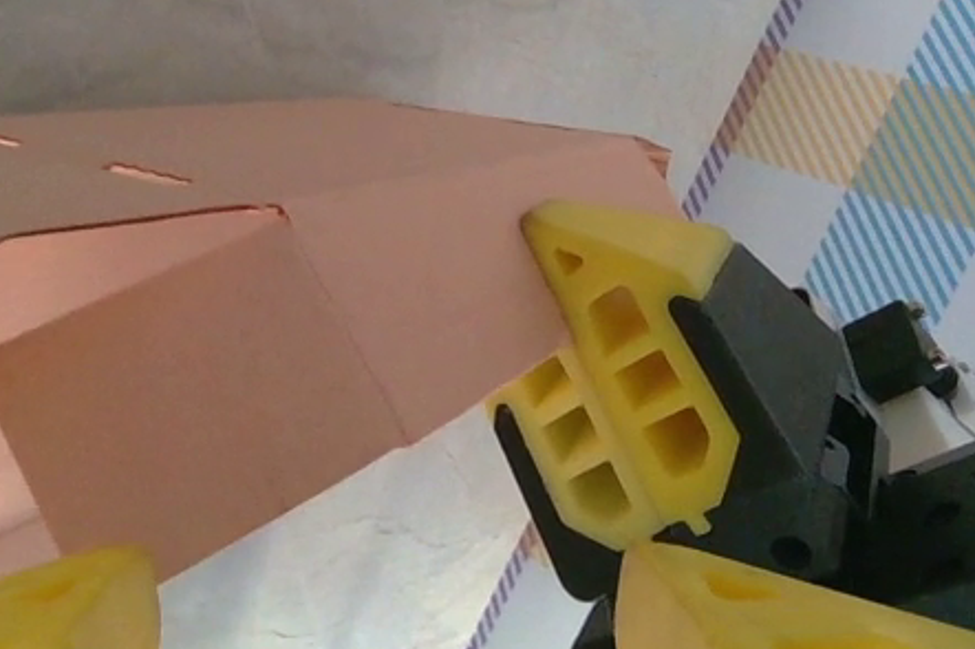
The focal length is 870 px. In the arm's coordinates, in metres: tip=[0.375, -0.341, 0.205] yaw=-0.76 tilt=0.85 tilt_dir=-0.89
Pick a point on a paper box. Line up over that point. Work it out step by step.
Paper box: at (312, 314)
Where the gripper would land: (199, 452)
Error right in the picture: about 0.024 m
Error up in the picture: about 0.007 m
Picture right, in the arm's axes = (cos(yaw), sin(yaw)) = (cos(-0.76), sin(-0.76)) = (0.725, -0.689)
Picture up, in the arm's axes = (-sin(yaw), cos(yaw)) = (0.689, 0.725)
Move = error right * picture right + error up * picture up = 0.024 * (0.725, -0.689) + 0.007 * (0.689, 0.725) = (0.022, -0.011) m
Target = tip + move = (0.375, -0.341) + (0.022, -0.011) = (0.397, -0.352) m
Distance to move = sqrt(0.022^2 + (-0.011)^2) = 0.025 m
Lined up to begin with (within 0.02 m)? 0.025 >= 0.02, so no
